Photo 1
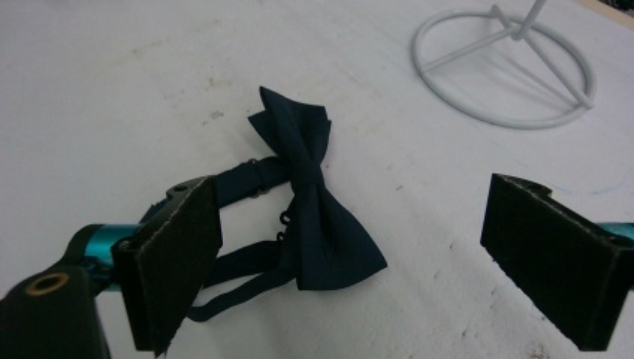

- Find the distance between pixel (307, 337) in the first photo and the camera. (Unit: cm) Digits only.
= 14.7
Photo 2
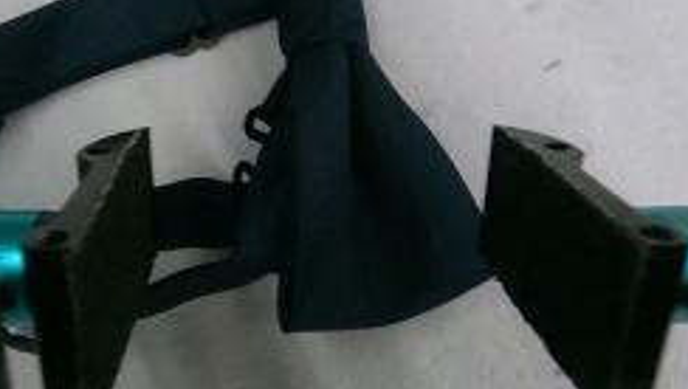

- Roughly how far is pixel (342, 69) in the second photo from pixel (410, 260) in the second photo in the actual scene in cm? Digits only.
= 3.8
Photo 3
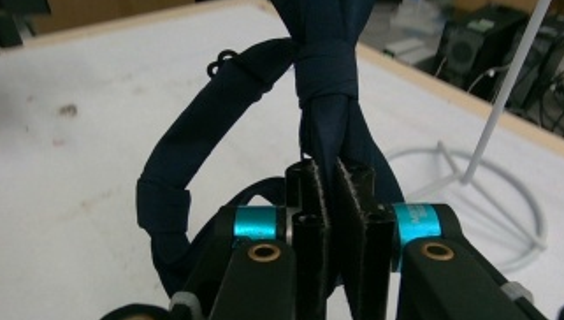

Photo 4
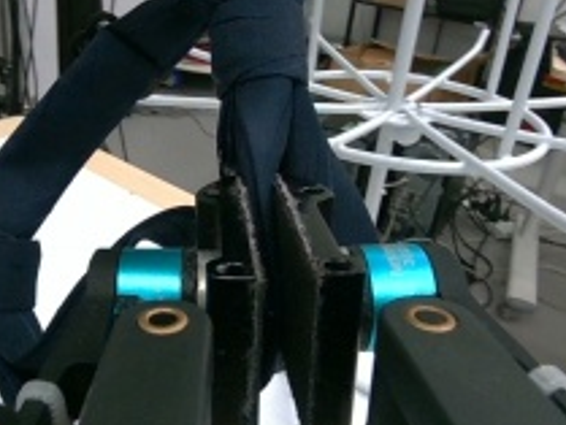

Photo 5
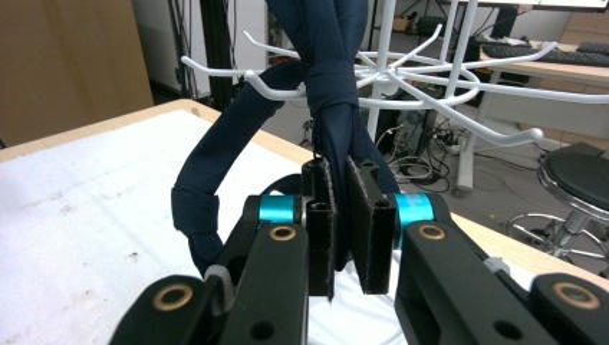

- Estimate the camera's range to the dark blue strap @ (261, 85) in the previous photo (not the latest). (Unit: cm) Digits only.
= 10.8
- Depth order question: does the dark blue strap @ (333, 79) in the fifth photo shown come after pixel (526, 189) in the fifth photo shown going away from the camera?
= no
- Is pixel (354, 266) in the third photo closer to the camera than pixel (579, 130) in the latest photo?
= yes
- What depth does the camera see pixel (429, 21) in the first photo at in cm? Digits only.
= 27.6
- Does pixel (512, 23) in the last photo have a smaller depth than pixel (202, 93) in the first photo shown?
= no
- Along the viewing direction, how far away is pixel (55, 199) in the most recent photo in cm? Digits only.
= 38.4
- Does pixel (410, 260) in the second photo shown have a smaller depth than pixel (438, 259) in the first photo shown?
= yes
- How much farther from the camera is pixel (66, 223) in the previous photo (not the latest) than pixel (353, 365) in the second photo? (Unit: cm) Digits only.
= 37.2
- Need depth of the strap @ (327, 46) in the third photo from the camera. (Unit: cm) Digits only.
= 11.3
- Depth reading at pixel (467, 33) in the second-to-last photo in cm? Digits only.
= 299.9
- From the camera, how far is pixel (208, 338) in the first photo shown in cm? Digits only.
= 14.5
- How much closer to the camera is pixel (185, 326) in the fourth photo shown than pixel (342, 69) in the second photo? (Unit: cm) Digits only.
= 4.4
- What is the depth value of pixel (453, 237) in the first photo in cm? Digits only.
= 17.5
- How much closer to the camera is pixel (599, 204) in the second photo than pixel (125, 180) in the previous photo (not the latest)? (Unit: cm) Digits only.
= 51.7
